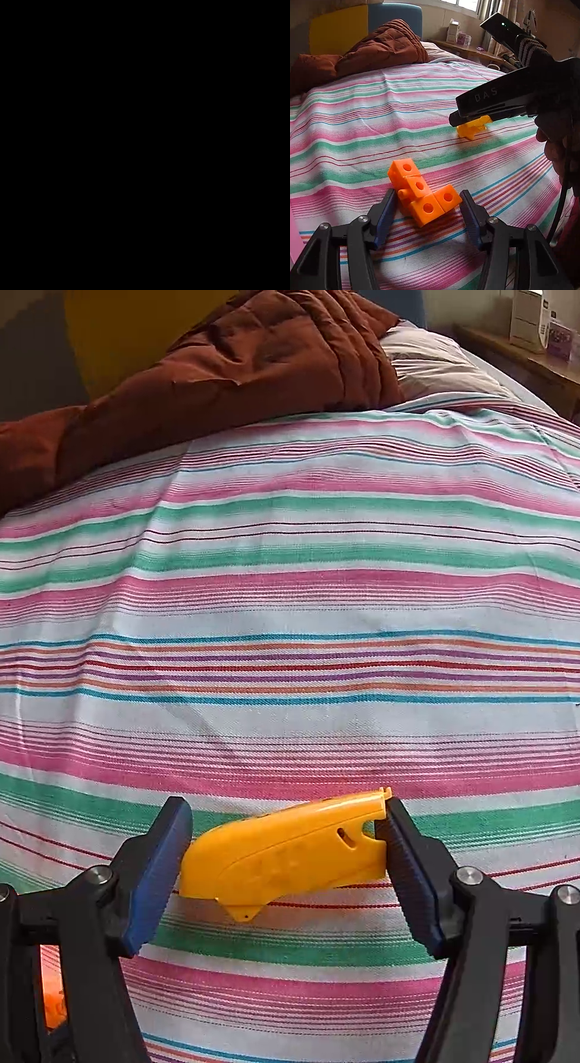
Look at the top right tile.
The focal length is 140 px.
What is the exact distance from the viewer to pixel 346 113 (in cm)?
18.8

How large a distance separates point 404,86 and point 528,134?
27.2 centimetres

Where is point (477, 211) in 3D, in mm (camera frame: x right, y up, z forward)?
(30, -45, 85)

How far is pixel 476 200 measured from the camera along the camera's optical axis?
5.01 inches

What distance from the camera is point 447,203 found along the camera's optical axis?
10.2cm

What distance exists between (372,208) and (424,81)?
297mm

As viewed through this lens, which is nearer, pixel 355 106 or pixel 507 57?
pixel 355 106

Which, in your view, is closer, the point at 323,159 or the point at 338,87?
the point at 323,159

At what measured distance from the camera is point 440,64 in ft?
1.38

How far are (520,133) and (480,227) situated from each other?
0.23 metres

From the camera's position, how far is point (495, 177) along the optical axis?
0.15 meters

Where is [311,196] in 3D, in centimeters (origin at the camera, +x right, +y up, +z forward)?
(-12.3, -4.8, 9.1)

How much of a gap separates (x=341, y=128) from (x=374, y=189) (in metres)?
0.11

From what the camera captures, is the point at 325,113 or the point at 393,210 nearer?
the point at 393,210

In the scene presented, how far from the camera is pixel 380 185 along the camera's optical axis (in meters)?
0.12

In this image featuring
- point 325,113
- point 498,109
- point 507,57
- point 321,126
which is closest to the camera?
point 498,109

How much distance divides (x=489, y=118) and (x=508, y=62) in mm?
1675

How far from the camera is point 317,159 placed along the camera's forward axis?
113 mm

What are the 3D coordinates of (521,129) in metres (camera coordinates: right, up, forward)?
(0.176, 0.035, 0.244)

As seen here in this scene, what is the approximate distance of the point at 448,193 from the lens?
108mm

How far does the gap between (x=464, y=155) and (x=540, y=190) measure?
0.405 feet

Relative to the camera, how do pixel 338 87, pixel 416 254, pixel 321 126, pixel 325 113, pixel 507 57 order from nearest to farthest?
pixel 416 254, pixel 321 126, pixel 325 113, pixel 338 87, pixel 507 57

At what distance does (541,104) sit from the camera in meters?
0.09
